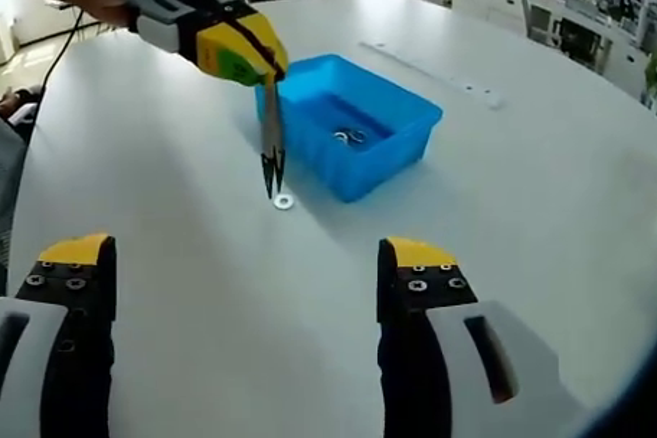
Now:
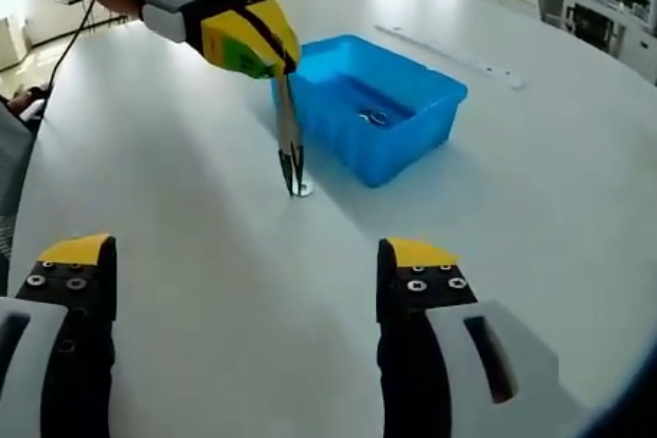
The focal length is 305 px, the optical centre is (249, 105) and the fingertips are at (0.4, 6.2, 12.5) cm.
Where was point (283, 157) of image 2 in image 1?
[267, 163]
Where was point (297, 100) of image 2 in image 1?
[283, 110]
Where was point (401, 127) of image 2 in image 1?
[377, 147]
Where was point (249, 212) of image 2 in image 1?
[231, 224]
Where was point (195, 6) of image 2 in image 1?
[189, 18]
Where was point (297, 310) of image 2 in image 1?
[277, 322]
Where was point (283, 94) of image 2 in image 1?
[270, 104]
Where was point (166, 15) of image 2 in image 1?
[161, 26]
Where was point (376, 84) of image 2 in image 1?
[358, 103]
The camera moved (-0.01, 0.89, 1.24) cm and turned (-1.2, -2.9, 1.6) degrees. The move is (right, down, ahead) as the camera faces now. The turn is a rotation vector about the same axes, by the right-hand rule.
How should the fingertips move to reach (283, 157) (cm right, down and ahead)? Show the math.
Match in image 1: (267, 163)
Lens distortion: small
With the camera's turn undone = (267, 163) rotated by (1.2, 2.9, -1.6) degrees = (284, 156)
Parallax in x = 284 - 283 = 1 px, too small to triangulate
Depth by eye ≈ 19.3 cm
Right of the camera = (x - centre x) × depth / focal length = (283 - 249) × 19.3 / 305 = 2.2 cm
Down from the camera = (y - centre y) × depth / focal length = (157 - 105) × 19.3 / 305 = 3.3 cm
From the fingertips = (right, down, depth) - fingertips = (2.2, 3.3, 19.3) - (0.4, 6.2, 12.5) = (1.8, -2.9, 6.8) cm
Between the fingers? no
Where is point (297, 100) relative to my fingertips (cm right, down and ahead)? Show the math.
Match in image 1: (283, 110)
Lens distortion: small
With the camera's turn undone = (283, 110) rotated by (1.2, 2.9, -1.6) degrees = (299, 102)
Parallax in x = 299 - 297 = 2 px, too small to triangulate
Depth by eye ≈ 27.2 cm
Right of the camera = (x - centre x) × depth / focal length = (297 - 249) × 27.2 / 305 = 4.3 cm
Down from the camera = (y - centre y) × depth / focal length = (100 - 105) × 27.2 / 305 = -0.4 cm
From the fingertips = (right, down, depth) - fingertips = (4.3, -0.4, 27.2) - (0.4, 6.2, 12.5) = (3.9, -6.6, 14.7) cm
Between the fingers? no
